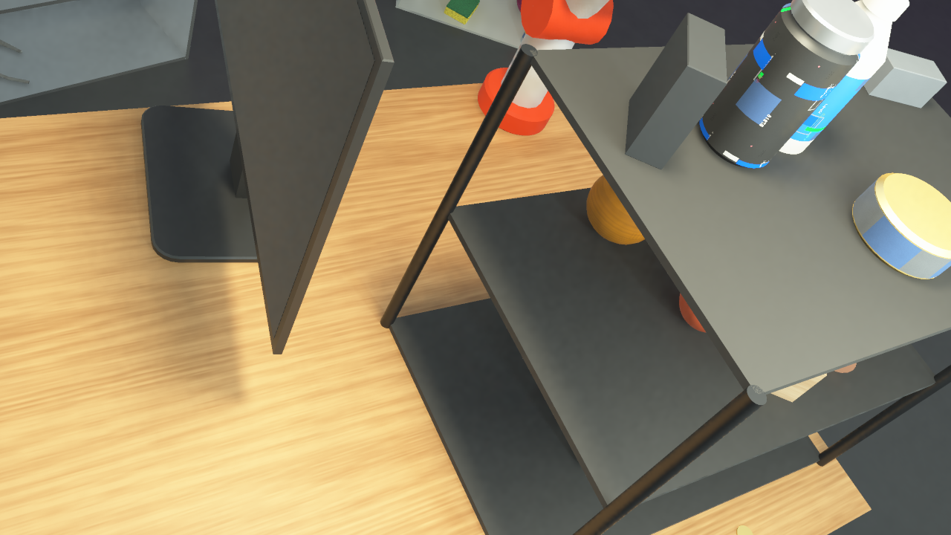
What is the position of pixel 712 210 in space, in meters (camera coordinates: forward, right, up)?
(0.638, 0.171, 0.041)

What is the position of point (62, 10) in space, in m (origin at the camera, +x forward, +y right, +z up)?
(1.978, -0.928, 0.576)

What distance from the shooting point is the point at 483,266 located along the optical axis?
0.785m

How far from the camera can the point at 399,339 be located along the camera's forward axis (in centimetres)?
94.0

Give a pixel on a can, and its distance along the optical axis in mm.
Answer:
[906,225], 655 mm

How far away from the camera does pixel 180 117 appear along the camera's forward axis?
1.011 metres

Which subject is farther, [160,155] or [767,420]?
[160,155]

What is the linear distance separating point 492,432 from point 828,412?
1.075ft

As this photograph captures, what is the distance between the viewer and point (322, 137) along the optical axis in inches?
25.13

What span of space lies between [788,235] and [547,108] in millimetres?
627

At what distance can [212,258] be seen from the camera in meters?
0.912

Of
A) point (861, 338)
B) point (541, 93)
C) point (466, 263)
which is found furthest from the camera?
point (541, 93)

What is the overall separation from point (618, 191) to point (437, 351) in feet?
1.271

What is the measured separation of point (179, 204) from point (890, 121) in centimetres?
71.4

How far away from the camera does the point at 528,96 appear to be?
1.200 metres

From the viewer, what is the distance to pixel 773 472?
3.345ft

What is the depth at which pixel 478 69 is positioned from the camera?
7.964ft

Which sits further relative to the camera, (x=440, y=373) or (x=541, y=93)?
(x=541, y=93)
